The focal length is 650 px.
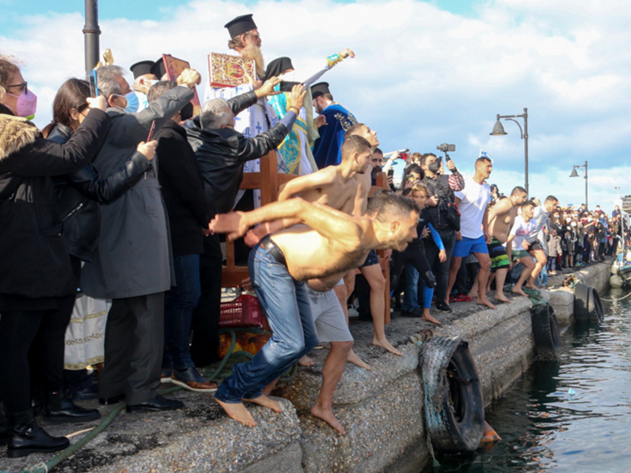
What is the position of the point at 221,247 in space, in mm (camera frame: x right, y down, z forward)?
(-865, 105, 6013)

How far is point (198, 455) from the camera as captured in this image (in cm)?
328

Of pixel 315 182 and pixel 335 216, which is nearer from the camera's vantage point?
pixel 335 216

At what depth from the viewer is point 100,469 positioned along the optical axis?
2925 mm

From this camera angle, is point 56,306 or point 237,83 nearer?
point 56,306

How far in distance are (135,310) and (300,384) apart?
1446 millimetres

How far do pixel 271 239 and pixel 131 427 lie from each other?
1.37 metres

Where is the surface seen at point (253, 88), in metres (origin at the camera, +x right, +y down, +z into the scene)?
(-0.52, -1.25, 5.48)

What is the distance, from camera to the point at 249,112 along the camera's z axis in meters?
5.70

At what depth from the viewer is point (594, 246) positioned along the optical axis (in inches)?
1185

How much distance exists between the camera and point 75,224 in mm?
3651

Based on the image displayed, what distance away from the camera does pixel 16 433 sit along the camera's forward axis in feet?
10.1

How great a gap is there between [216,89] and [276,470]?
327cm

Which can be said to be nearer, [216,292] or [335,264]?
[335,264]

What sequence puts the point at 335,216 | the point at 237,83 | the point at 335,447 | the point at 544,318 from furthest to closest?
the point at 544,318 → the point at 237,83 → the point at 335,447 → the point at 335,216

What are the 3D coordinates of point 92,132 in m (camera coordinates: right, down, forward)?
(-1.17, -0.54, 3.41)

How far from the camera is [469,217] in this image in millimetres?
9201

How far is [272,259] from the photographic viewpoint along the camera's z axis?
4.04 m

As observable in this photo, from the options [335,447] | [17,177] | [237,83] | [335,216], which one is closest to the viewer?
[17,177]

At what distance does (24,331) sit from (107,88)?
1.66m

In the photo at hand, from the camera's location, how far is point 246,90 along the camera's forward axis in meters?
5.62

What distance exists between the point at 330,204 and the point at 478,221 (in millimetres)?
4722

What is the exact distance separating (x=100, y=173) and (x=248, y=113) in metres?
2.05
